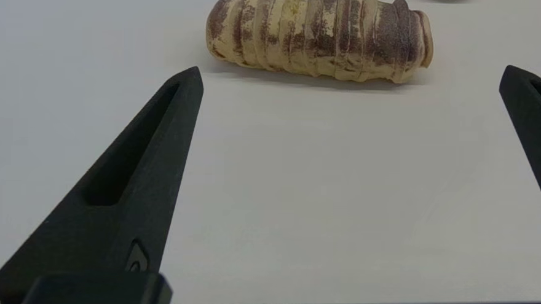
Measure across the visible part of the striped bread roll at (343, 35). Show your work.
Real size ≈ 16.0 cm
Opposite edges: (206, 22), (432, 44)
Size in the image = √((432 - 206)² + (44 - 22)²) = 227 px
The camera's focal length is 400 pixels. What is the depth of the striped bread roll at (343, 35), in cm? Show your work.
Depth = focal length · real size / size in the image = 400 · 16.0 / 227 = 28.2 cm
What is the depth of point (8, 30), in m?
0.339
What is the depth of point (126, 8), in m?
0.370
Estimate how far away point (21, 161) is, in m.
0.237
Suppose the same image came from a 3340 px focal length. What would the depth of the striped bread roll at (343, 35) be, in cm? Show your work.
Depth = focal length · real size / size in the image = 3340 · 16.0 / 227 = 235.4 cm
